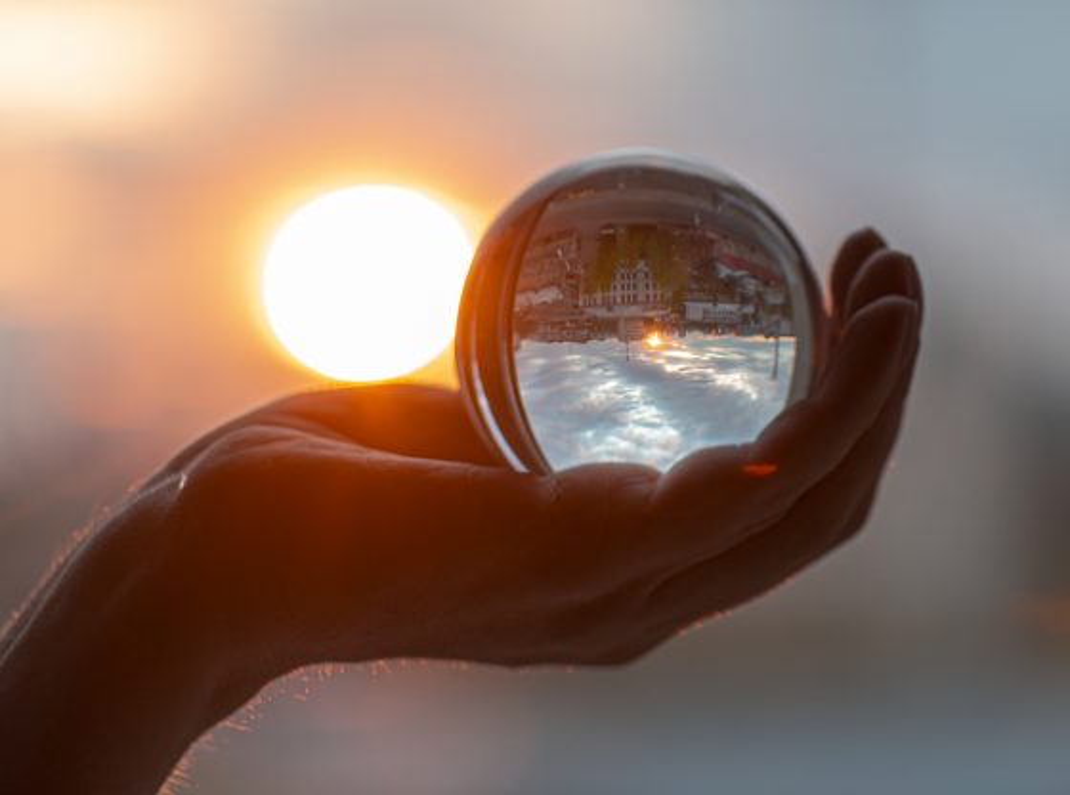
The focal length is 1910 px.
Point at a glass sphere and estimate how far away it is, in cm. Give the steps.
Position in the image: (633, 316)
Edges: (461, 358), (809, 274)
Apparent span = sqrt((809 - 461)**2 + (358 - 274)**2) = 358 px
True span ~ 7.8 cm
Depth = focal length * true span / apparent span = 1910 * 7.8 / 358 = 41.6 cm
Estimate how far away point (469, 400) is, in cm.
43.7
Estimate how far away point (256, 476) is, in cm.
38.6
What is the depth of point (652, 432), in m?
0.412
